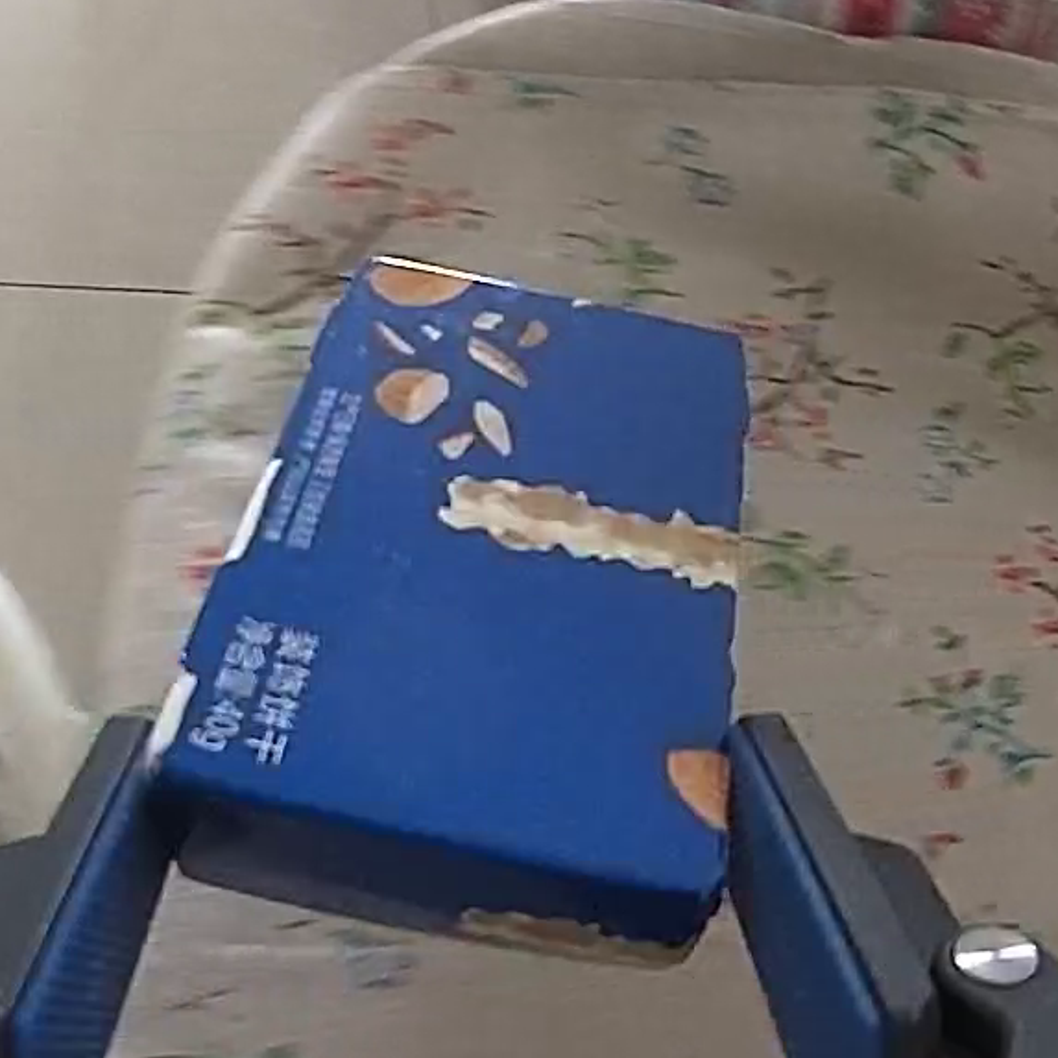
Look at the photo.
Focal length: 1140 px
Not the length, the width: how wide is the blue cardboard snack box? Give it in m. Answer: 0.055
Compute the depth of the blue cardboard snack box in camera coordinates. Give it in m. Answer: 0.111
